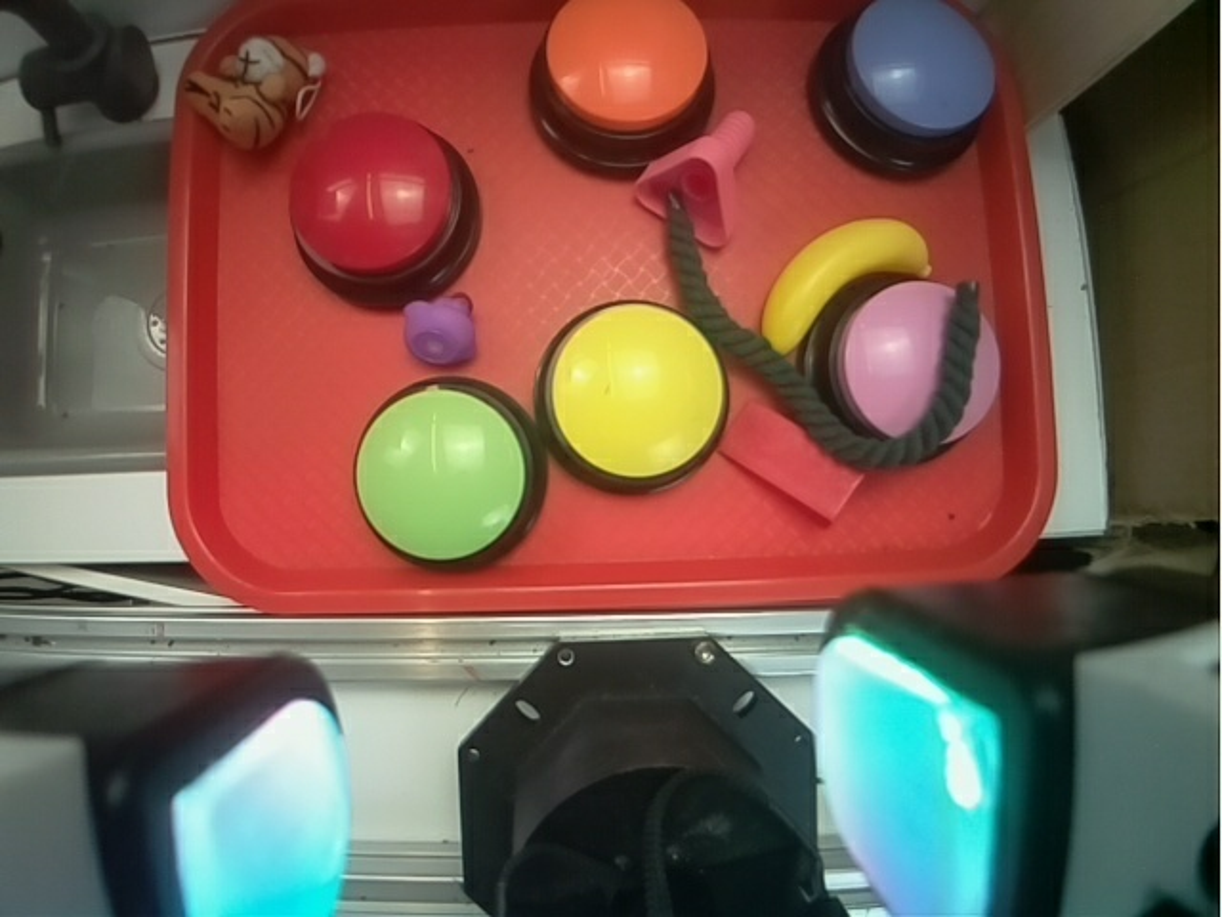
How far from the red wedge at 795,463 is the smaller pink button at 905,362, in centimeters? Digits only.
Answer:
6.2
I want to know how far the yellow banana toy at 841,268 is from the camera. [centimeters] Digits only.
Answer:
26.9
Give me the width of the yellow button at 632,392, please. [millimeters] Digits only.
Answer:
82
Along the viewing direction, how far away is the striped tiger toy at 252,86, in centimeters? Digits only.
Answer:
26.7
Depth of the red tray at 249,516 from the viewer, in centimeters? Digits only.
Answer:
28.8
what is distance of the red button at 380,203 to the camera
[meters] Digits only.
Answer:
0.254
